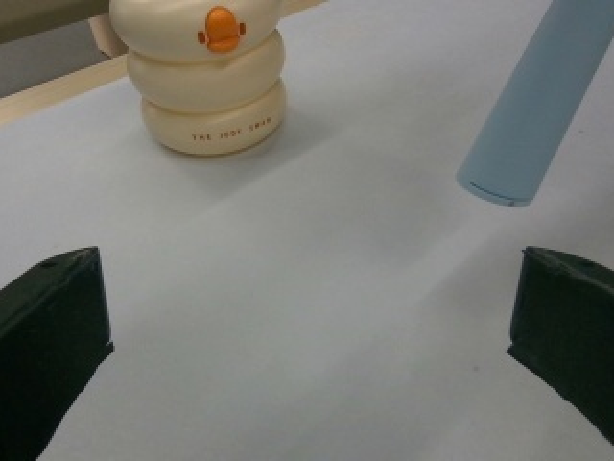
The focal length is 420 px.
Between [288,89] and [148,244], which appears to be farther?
[288,89]

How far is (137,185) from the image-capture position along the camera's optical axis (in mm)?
263

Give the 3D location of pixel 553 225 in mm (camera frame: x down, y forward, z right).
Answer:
(-3, 246, 139)

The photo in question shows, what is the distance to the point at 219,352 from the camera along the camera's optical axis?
0.186 meters

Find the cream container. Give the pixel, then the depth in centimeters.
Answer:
[212, 79], 23.8 centimeters

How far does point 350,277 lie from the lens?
0.217 metres

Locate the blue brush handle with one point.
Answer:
(532,106)

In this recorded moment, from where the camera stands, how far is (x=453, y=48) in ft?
1.331

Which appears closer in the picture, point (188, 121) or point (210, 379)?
point (210, 379)

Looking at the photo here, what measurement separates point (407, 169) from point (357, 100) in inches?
3.62

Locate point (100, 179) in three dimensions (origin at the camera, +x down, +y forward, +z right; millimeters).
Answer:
(-34, 267, -137)

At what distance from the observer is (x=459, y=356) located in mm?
189

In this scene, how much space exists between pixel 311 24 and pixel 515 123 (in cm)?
34.1

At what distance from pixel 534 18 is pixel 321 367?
45.7cm

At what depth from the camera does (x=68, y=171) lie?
271 millimetres

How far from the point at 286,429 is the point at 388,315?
7.1 cm

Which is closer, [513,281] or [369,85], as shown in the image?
[513,281]

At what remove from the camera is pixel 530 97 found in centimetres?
16.5

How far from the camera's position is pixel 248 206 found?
0.251 m
